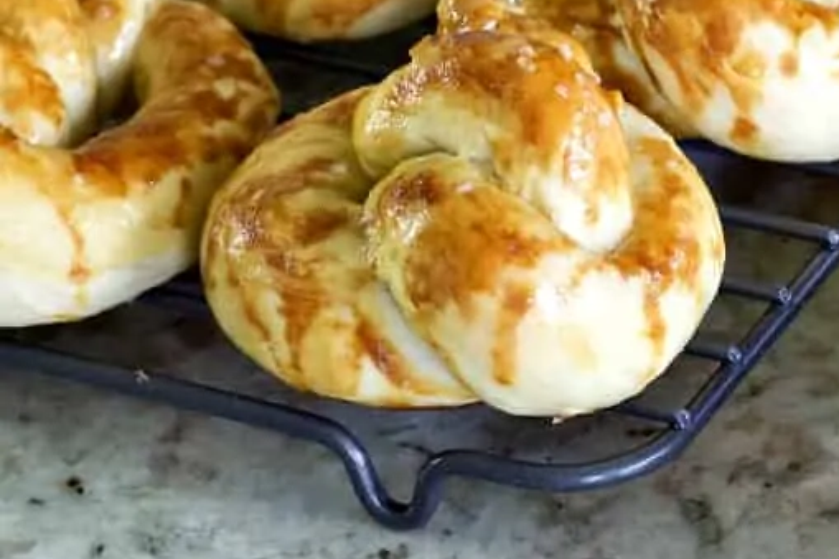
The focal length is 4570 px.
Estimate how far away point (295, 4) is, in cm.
87.5
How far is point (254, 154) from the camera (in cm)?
81.2
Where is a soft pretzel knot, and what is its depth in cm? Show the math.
Pixel: (468, 233)
Edges: (201, 253), (716, 218)
Apparent size = √((716 - 201)² + (253 - 218)²) = 516 px
True size ≈ 8.8 cm
Distance = focal length · true size / apparent size = 4570 · 8.8 / 516 = 77.9 cm
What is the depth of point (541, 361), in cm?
76.6
